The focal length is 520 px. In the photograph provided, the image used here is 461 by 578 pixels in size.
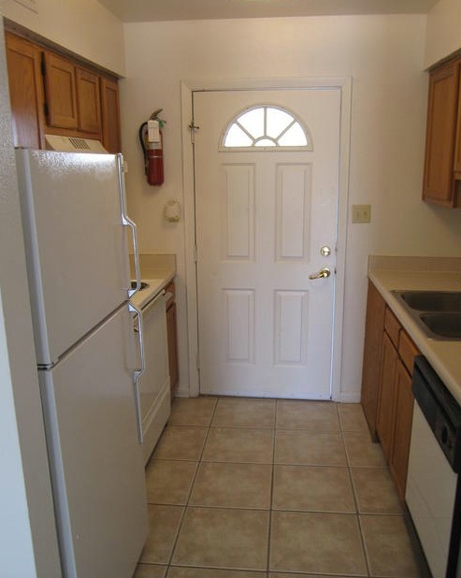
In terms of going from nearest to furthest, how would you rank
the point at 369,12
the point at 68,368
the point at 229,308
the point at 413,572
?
the point at 68,368, the point at 413,572, the point at 369,12, the point at 229,308

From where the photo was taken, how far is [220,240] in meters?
3.33

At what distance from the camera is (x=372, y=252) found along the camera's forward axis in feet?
10.6

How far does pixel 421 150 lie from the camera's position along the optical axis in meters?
3.07

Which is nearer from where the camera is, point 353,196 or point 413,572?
point 413,572

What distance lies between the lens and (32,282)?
4.07 ft

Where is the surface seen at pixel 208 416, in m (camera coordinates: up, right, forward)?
(-0.81, -0.14, 3.29)

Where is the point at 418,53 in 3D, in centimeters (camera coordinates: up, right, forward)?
(135, 108, 296)

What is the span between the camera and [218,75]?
311 centimetres

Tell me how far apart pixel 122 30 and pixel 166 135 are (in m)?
0.65

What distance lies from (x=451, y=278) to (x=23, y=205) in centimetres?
256

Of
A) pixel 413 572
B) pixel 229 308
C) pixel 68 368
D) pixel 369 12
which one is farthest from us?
pixel 229 308

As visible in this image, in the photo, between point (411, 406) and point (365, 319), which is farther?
point (365, 319)

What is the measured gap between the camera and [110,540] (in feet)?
5.59

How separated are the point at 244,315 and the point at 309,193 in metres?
0.89

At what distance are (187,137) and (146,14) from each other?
700 mm

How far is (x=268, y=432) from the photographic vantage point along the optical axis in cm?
310

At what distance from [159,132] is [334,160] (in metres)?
1.07

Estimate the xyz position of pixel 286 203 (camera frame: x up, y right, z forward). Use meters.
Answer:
(0.53, 0.35, 3.23)

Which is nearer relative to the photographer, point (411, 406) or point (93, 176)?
point (93, 176)

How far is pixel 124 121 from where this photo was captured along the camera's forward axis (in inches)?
126

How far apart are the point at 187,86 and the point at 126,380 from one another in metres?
2.00

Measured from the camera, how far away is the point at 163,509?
2.41 m
